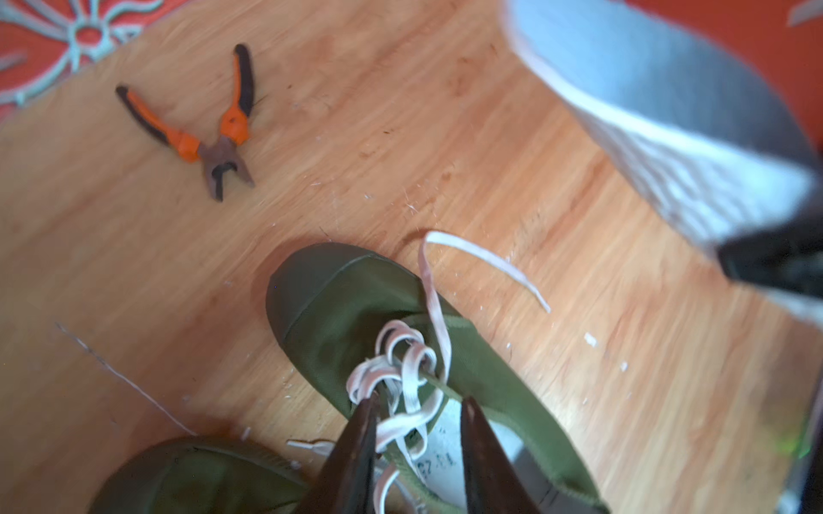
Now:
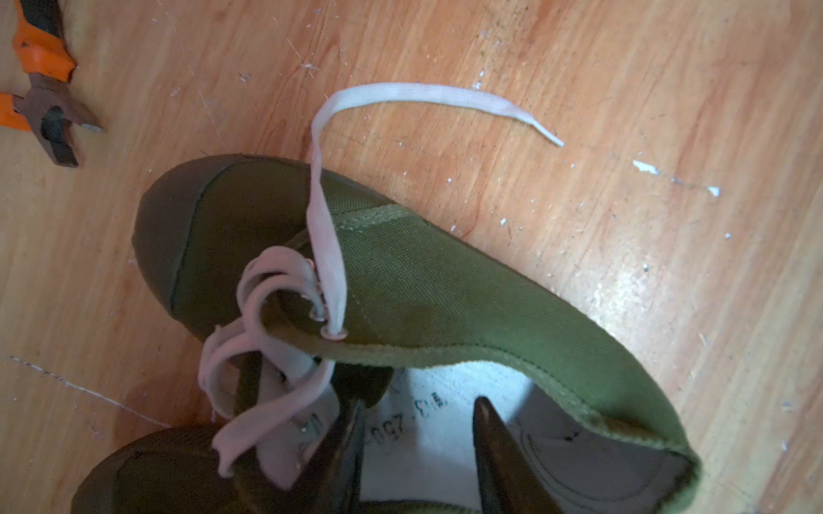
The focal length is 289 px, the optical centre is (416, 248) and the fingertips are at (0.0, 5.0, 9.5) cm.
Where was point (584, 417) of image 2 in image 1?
[554, 478]
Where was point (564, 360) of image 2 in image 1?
[548, 438]
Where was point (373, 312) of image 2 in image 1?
[457, 378]
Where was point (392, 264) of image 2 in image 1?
[464, 353]
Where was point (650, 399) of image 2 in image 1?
[588, 476]
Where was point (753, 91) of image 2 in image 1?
[644, 317]
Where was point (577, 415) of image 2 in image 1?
[550, 476]
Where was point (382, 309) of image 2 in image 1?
[462, 378]
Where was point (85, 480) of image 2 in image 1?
[133, 458]
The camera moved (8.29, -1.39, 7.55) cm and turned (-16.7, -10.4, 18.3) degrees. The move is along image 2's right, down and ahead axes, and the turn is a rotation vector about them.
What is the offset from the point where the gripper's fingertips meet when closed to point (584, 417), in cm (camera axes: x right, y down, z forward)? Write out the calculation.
Same point in image 1: (554, 478)
Lens distortion: small, but non-square pixels can throw off triangulation
Depth ≈ 9.3 cm
Right of the camera ≈ 5.4 cm
Down from the camera ≈ 5.1 cm
Offset = (right, down, depth) − fingertips = (5.4, 5.1, 9.3) − (0.0, 5.0, 9.5) = (5.4, 0.1, -0.2) cm
Between the fingers? no
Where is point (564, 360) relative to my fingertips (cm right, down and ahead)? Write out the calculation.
Same point in image 1: (548, 438)
Lens distortion: small
Without the rotation = (548, 438) rotated by (16.7, 10.4, -18.3) degrees = (638, 294)
Shift in x = 638 − 564 = 74 px
Pixels from centre = 638 − 416 = 222 px
Depth = (focal length × move right − pixels from centre × move ahead) / shift = (289 × 8.29 − 222 × 7.55) / 74 = (2395.81 − 1676.1) / 74 = 719.71 / 74 = 9.7 cm
Right of the camera ≈ 5.0 cm
Down from the camera ≈ 3.5 cm
Offset = (right, down, depth) − fingertips = (5.0, 3.5, 9.7) − (0.0, 5.0, 9.5) = (5.0, -1.5, 0.2) cm
Between the fingers? maybe
